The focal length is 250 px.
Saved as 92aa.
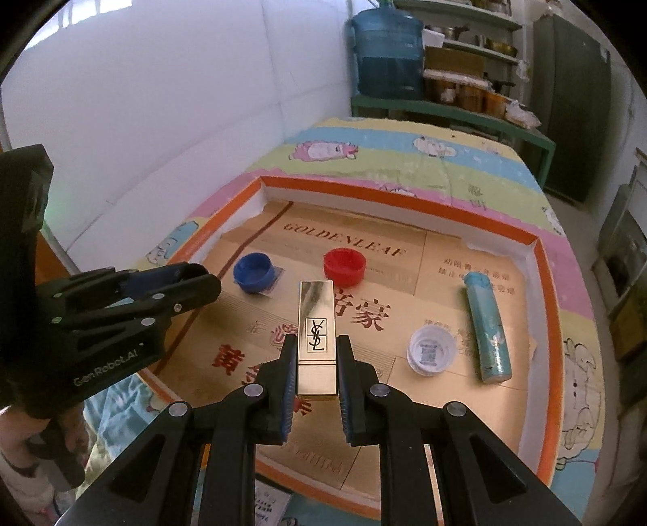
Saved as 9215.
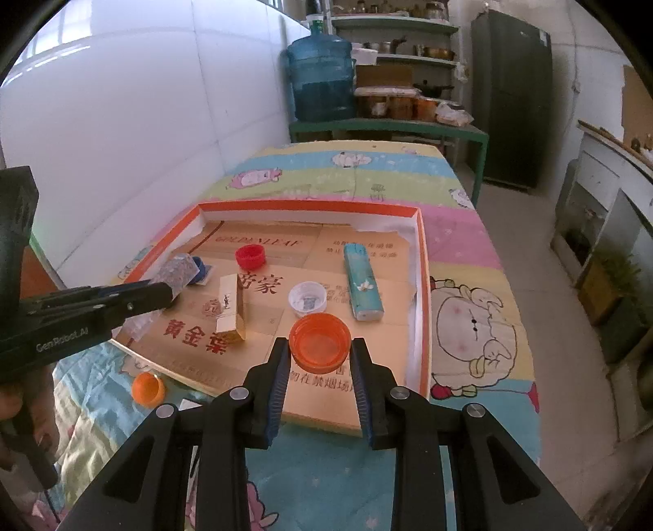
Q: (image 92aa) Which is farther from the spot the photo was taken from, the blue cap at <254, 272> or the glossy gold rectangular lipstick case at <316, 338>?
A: blue cap
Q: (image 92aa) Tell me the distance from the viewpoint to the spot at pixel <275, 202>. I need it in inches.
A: 10.8
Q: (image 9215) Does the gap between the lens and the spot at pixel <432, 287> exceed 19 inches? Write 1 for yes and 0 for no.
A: 0
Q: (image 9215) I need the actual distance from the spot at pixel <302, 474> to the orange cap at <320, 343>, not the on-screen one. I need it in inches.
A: 3.4
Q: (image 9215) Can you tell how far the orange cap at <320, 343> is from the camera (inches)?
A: 4.8
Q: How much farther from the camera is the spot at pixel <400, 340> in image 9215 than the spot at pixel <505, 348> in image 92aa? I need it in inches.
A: 2.2
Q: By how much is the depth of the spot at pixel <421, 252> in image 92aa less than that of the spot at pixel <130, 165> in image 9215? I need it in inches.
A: 3.2
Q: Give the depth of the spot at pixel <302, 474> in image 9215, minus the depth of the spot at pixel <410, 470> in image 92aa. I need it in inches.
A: 2.8
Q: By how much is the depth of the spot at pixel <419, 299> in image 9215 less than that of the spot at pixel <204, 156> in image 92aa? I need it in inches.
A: 4.1
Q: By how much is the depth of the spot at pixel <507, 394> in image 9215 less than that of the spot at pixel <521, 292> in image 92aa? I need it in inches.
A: 1.0
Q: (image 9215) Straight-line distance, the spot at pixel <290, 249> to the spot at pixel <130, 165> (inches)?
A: 12.1
